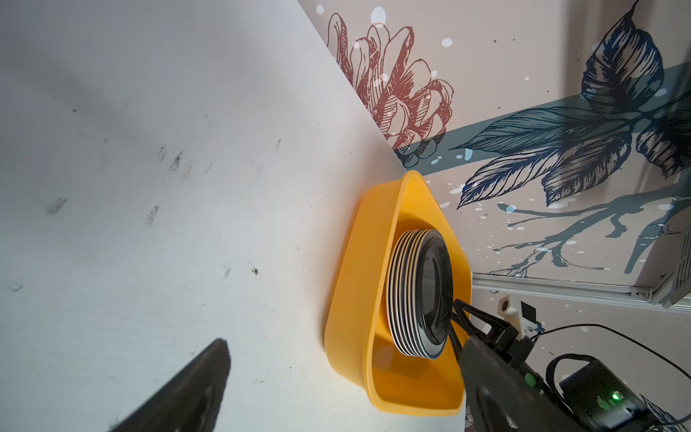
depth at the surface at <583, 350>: 0.643 metres.
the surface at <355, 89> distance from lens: 0.357 metres.
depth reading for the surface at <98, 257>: 0.134 metres.
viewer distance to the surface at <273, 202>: 0.225 metres.
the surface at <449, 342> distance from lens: 0.468 metres.
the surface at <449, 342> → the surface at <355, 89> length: 0.459 metres.
